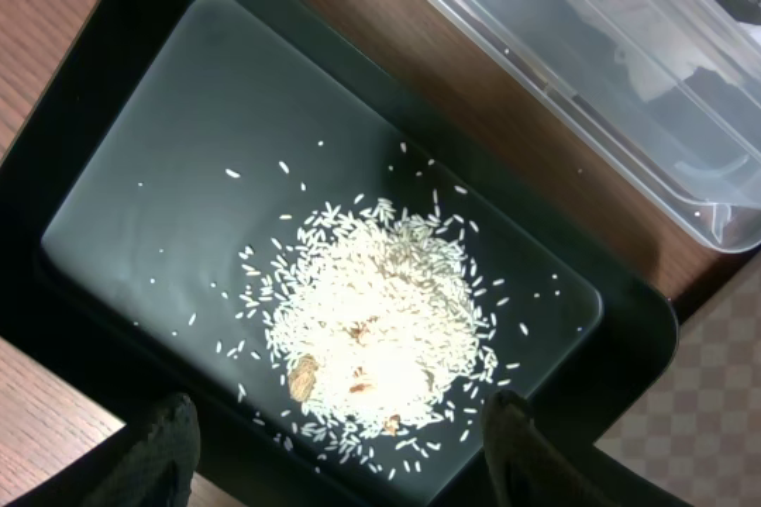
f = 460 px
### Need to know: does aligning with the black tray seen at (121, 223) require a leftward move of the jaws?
Yes

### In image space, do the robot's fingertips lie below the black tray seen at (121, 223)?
Yes.

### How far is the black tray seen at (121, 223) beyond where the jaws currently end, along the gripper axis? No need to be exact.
That'd be 14 centimetres.

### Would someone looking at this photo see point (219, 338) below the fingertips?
No.

